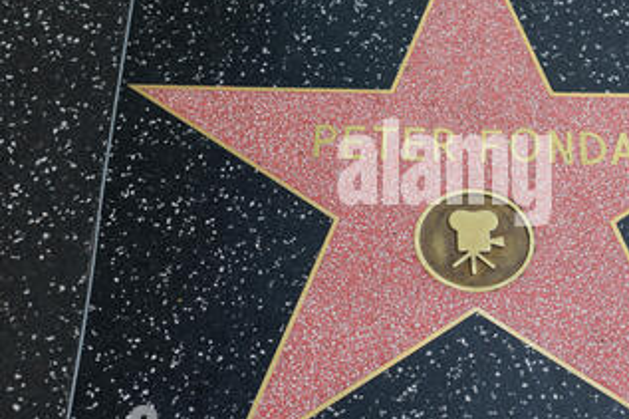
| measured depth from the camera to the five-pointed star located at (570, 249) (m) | 1.58 |
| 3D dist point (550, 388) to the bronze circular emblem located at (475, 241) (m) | 0.21 |
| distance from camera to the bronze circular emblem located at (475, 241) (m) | 1.58 |
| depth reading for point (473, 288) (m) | 1.56 |
